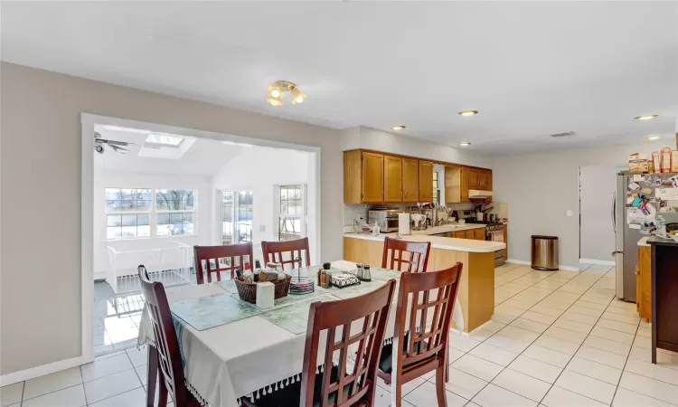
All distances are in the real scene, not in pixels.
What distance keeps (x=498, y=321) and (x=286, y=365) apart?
118 inches

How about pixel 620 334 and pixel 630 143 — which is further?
pixel 630 143

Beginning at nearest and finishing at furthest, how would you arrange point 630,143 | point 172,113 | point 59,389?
point 59,389
point 172,113
point 630,143

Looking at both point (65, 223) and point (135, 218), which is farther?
point (135, 218)

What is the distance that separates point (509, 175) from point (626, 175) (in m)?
2.98

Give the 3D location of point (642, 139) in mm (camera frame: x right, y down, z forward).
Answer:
(4775, -1003, 5293)

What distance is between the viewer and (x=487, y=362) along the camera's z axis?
2.78 m

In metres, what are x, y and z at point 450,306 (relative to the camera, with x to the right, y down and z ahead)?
(0.64, 0.59, 1.92)

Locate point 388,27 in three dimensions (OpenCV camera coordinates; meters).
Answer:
(0.28, -1.00, 1.91)

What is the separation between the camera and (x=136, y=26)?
1.90m

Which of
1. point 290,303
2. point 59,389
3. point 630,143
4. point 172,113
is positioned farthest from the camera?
point 630,143

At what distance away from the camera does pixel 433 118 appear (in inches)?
156

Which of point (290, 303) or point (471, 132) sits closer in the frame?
point (290, 303)

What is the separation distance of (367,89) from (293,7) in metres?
1.36

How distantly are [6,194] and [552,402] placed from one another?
13.2 ft

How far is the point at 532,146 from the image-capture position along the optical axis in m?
5.90

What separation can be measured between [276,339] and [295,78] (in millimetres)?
2010

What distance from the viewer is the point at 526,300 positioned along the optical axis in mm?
4383

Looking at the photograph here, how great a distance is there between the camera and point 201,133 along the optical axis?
330 cm

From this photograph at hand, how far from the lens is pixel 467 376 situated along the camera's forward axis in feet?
8.40

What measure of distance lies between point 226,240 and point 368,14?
6545 mm

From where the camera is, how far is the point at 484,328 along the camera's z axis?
136 inches

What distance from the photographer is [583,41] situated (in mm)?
2078
